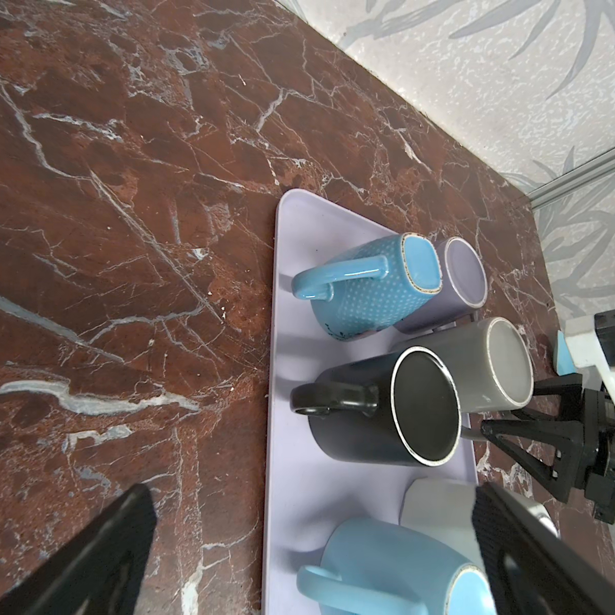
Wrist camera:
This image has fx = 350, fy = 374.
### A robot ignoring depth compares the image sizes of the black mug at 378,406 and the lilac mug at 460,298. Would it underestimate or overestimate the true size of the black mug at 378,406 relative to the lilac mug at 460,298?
overestimate

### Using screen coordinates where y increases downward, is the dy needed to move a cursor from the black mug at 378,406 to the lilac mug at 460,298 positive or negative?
negative

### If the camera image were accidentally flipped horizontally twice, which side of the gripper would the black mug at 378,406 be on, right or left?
right

